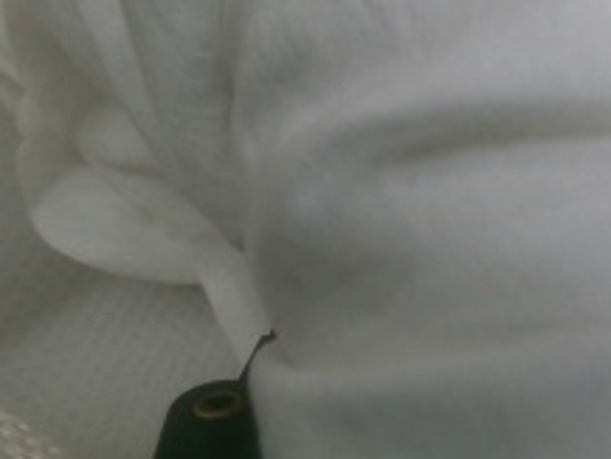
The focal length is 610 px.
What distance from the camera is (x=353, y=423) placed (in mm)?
69

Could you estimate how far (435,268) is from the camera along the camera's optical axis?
6.6 centimetres

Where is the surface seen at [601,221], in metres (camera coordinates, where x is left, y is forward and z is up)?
(-0.030, 0.059, 0.001)

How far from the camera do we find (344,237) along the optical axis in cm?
7.5

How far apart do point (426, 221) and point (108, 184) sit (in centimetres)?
13.3

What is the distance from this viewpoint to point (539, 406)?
2.25 inches

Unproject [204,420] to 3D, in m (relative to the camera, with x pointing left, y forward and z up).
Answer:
(0.013, 0.084, -0.026)

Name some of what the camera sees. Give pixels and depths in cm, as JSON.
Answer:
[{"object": "plump white pillow", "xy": [525, 347], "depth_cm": 5.9}]

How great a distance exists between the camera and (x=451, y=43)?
0.069 metres

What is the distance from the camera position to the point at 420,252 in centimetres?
6.8

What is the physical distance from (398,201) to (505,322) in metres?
0.019

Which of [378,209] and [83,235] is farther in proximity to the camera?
[83,235]

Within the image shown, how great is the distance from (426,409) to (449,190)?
24 millimetres

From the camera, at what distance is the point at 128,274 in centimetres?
18.0

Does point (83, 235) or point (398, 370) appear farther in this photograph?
point (83, 235)

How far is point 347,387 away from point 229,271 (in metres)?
0.107

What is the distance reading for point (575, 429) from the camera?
0.055 metres
